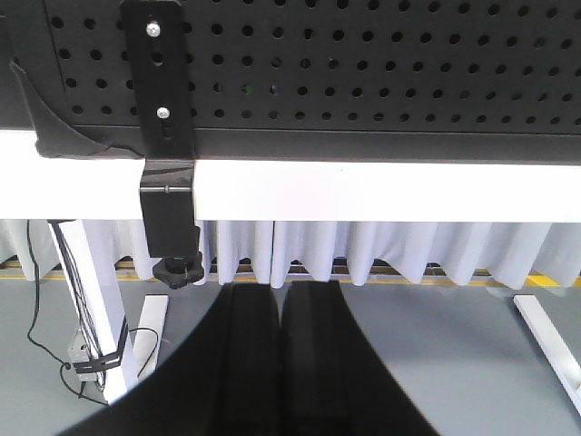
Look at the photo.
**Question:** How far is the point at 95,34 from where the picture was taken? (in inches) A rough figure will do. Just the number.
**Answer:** 9

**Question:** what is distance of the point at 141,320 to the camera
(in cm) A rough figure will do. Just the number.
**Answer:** 118

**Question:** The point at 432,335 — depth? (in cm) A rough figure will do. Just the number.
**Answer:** 123

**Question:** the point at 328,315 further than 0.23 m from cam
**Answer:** No.

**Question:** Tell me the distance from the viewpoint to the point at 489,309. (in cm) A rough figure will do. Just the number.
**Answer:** 131

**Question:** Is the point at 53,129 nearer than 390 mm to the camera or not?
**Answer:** Yes.

